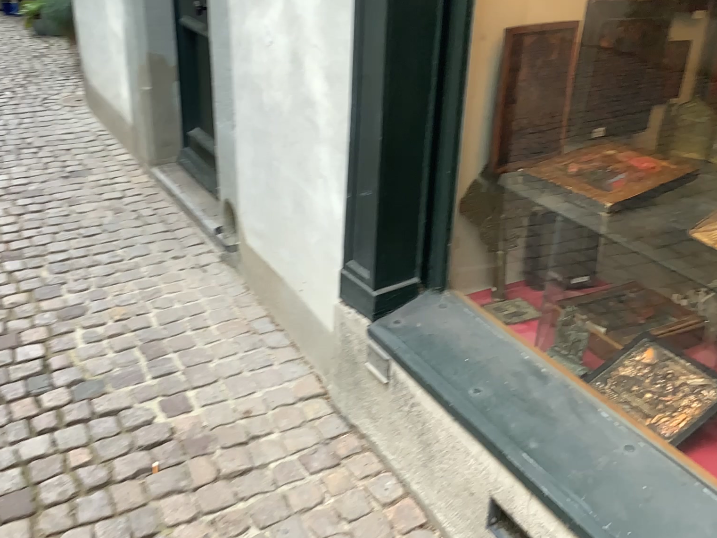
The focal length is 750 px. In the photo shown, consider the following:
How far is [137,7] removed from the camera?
394 cm

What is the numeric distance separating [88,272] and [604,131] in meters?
2.12

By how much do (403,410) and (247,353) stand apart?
2.57 ft

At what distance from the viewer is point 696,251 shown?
1.49m

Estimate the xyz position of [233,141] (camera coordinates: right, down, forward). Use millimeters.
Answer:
(-521, -530, 3135)

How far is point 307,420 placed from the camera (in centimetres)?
227

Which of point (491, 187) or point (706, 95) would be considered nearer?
point (491, 187)

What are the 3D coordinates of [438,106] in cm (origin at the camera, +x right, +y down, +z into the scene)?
(20, -41, 190)

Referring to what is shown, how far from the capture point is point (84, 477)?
6.71 ft

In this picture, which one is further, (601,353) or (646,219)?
(601,353)

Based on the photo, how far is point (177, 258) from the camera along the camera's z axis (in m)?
3.27

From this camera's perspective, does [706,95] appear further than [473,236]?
Yes

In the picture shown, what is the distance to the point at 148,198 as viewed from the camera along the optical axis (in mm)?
3884

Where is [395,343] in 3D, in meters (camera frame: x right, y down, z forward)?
(0.10, 0.20, 1.99)

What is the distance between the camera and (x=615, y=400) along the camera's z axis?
1694 millimetres

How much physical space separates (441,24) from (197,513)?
137 centimetres

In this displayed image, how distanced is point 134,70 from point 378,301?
8.93 ft

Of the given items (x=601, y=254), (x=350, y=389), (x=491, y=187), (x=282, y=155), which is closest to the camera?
(x=601, y=254)

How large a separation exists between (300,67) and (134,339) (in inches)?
44.5

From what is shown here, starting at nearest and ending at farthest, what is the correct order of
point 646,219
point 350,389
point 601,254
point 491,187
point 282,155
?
point 646,219 → point 601,254 → point 491,187 → point 350,389 → point 282,155

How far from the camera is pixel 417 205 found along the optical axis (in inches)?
79.0

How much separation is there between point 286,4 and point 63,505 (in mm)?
1564

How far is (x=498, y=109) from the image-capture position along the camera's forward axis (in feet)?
6.40
